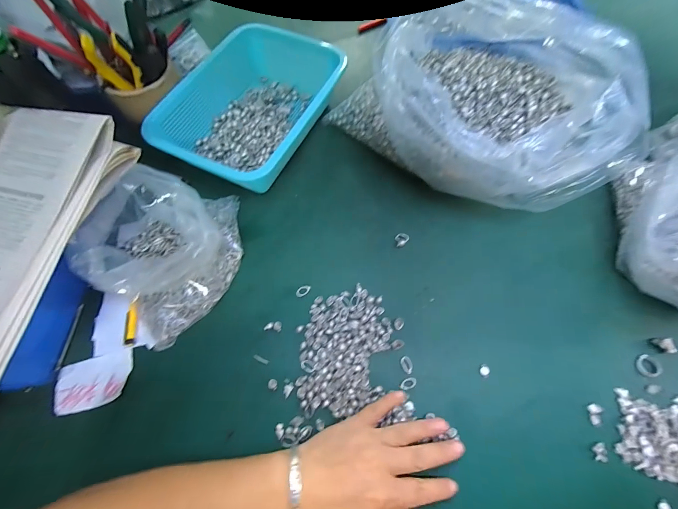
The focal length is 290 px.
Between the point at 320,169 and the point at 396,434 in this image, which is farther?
the point at 320,169

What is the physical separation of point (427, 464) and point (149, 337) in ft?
1.060

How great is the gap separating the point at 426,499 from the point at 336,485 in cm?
8.3

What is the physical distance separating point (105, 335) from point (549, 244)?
0.552 m

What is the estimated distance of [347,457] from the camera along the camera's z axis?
25.3cm

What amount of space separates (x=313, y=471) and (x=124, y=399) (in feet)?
0.726

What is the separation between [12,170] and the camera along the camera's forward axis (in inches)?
11.39

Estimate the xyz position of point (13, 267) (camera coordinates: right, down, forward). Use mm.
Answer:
(-290, 12, 261)

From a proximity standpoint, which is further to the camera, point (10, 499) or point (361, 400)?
point (10, 499)

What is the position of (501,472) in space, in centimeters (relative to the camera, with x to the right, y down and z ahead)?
(16.3, 21.9, 29.3)

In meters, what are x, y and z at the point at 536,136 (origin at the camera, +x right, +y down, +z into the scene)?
(0.214, -0.128, 0.316)

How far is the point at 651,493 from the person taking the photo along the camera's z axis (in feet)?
0.891

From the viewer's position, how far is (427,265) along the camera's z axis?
1.252 feet

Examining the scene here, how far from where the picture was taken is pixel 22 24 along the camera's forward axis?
0.367 metres

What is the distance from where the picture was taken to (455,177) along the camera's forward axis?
14.04 inches

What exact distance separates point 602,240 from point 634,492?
26.5cm

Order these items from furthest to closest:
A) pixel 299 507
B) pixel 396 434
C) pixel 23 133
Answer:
pixel 23 133, pixel 396 434, pixel 299 507

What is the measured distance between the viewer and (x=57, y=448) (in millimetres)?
390

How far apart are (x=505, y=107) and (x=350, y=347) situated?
1.107 ft

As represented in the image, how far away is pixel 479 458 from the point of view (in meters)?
0.301

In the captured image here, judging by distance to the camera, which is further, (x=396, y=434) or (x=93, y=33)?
(x=93, y=33)

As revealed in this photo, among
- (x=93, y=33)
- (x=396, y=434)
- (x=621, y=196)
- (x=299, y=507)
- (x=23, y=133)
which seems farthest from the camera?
(x=621, y=196)

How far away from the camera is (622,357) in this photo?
32.0 centimetres
